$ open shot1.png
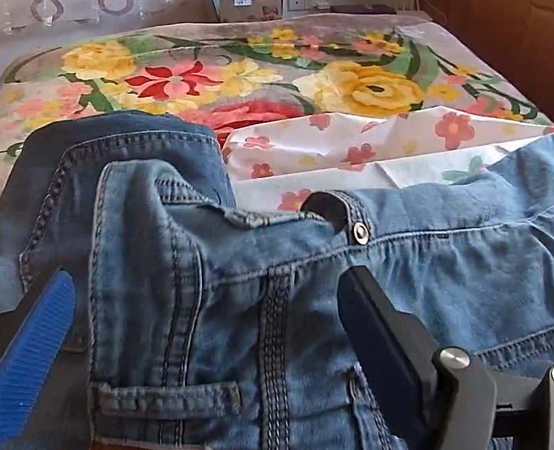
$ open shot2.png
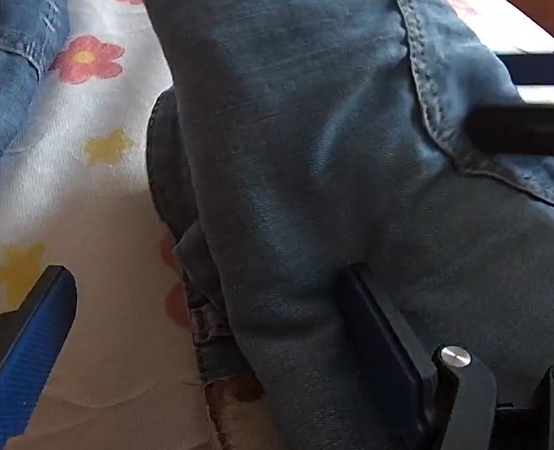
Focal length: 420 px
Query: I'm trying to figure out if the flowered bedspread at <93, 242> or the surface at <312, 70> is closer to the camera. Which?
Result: Of the flowered bedspread at <93, 242> and the surface at <312, 70>, the shallower in depth is the surface at <312, 70>.
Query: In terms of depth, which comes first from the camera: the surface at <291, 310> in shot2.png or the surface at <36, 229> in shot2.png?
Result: In the depth comparison of the surface at <291, 310> in shot2.png and the surface at <36, 229> in shot2.png, the closer one is the surface at <291, 310> in shot2.png.
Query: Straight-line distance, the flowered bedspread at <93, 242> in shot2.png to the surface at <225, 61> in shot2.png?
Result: Between the flowered bedspread at <93, 242> in shot2.png and the surface at <225, 61> in shot2.png, the distance is 9.6 cm.
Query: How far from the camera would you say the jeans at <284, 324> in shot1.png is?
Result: The jeans at <284, 324> in shot1.png sits 16.1 cm from the camera.
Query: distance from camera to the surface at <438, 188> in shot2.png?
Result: The z-distance from the camera to the surface at <438, 188> in shot2.png is 11.6 cm.
